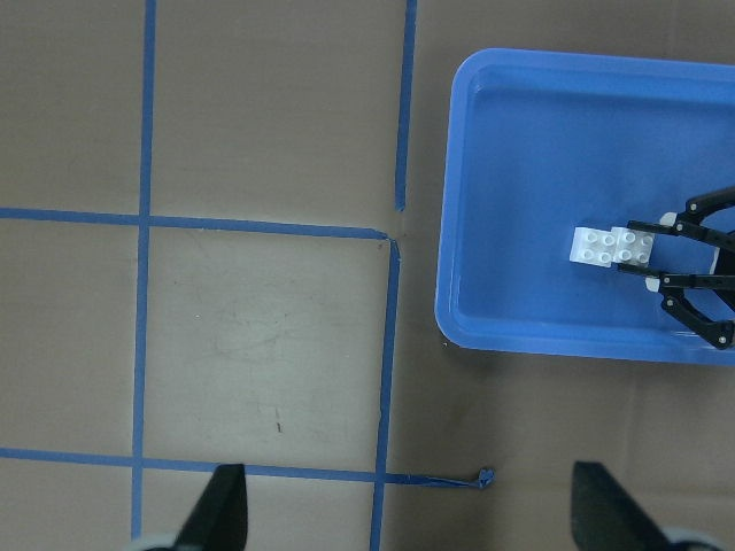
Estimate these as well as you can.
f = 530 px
Operator: With 210 millimeters more along my pointing direction, would I still be short of the blocks at x=614, y=243?
Robot: yep
Operator: To grab the tray at x=551, y=138, do I steer left or right?
Robot: right
Operator: How much more must the gripper move forward for its fingers to be level with the tray at x=551, y=138 (mm)? Digits only.
Robot: 358
Operator: What move in the plane at right angles to the fingers makes the tool tip face the blocks at x=614, y=243 head-on (mm)? Digits only. Count left and up as positive.
Robot: -208, +51
Operator: How much do I need to move up or down, in my own frame, to center the gripper on the tray at x=551, y=138 (mm)? Digits only. Count up as positive.
Robot: +149
